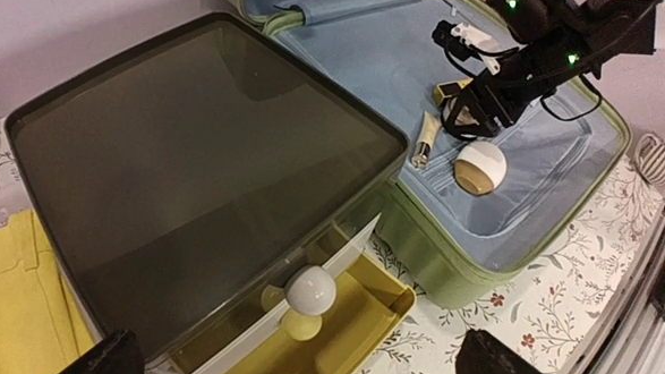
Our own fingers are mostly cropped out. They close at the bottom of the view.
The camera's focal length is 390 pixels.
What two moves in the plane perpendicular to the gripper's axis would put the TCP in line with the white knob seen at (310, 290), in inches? 0.2 in right, then 2.3 in down
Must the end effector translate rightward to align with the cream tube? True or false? True
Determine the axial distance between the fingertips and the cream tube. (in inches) Roughly 15.0 in
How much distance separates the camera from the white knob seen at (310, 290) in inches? Roughly 7.7 in
